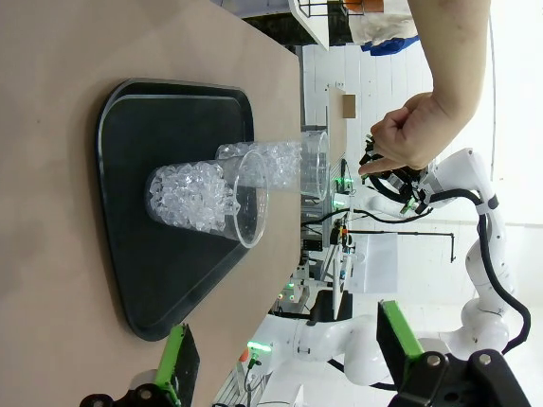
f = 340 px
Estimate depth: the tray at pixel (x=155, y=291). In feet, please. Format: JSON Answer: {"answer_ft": 1.1}
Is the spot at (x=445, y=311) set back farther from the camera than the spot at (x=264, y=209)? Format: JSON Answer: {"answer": true}
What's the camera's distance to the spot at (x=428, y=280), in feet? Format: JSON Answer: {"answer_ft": 11.4}
